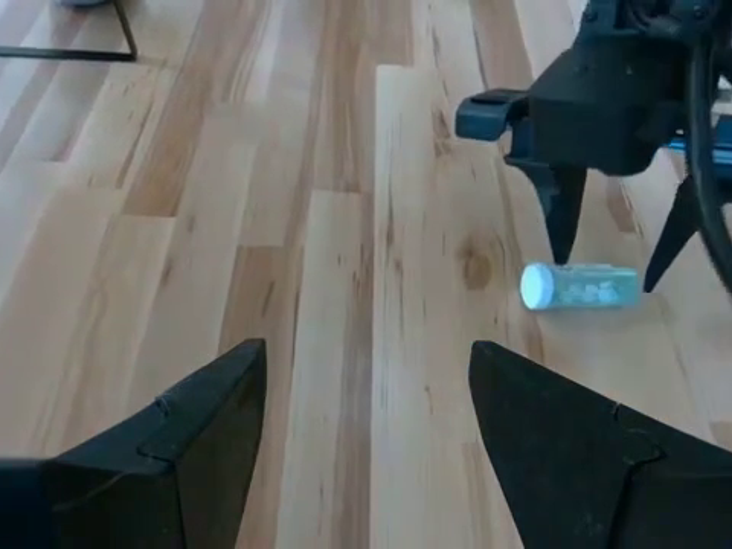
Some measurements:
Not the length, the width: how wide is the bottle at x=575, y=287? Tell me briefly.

About 2.4 centimetres, judging by the image.

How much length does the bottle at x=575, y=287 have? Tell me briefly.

7.0 centimetres, roughly.

